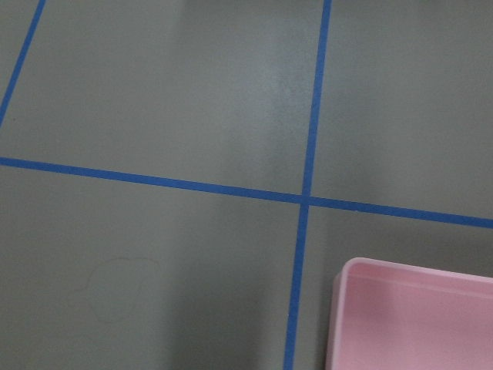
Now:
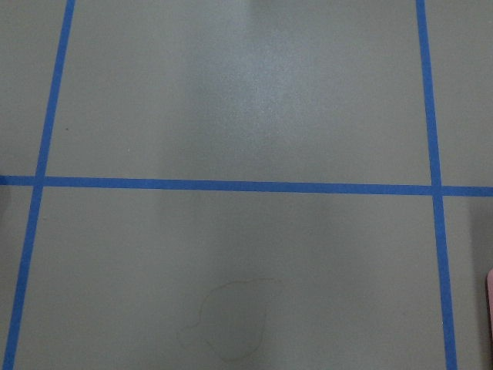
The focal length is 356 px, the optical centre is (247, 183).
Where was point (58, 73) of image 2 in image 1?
[14, 73]
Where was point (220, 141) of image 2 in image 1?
[131, 140]
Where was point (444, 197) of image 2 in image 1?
[310, 206]
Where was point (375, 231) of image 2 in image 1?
[245, 229]
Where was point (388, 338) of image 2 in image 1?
[238, 321]
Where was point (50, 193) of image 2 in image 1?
out of view
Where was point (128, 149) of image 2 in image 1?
[56, 140]
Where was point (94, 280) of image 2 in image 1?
[11, 243]
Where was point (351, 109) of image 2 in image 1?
[245, 123]
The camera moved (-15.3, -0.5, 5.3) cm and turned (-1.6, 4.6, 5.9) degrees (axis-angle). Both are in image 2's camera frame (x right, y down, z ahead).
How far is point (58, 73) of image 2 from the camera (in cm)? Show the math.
Match in image 1: (14, 73)
Lens distortion: small
Without the rotation = (14, 73) rotated by (1.6, -4.6, -5.9) degrees = (-43, 83)
Disparity in x = -43 − 58 = -101 px
Pixels from centre = -43 − 247 = -290 px
Depth = (focal length × move right − pixels from centre × move ahead) ÷ disparity = (356 × (-15.3) − (-290) × 5.3) ÷ (-101) = (-5446.8 − (-1537)) ÷ (-101) = -3909.8 ÷ (-101) = 38.7 cm
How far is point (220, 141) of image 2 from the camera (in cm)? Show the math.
Match in image 1: (131, 140)
Lens distortion: small
Without the rotation = (131, 140) rotated by (1.6, -4.6, -5.9) degrees = (94, 143)
Disparity in x = 94 − 220 = -126 px
Pixels from centre = 94 − 247 = -153 px
Depth = (focal length × move right − pixels from centre × move ahead) ÷ disparity = (356 × (-15.3) − (-153) × 5.3) ÷ (-126) = (-5446.8 − (-810.9)) ÷ (-126) = -4635.9 ÷ (-126) = 36.8 cm
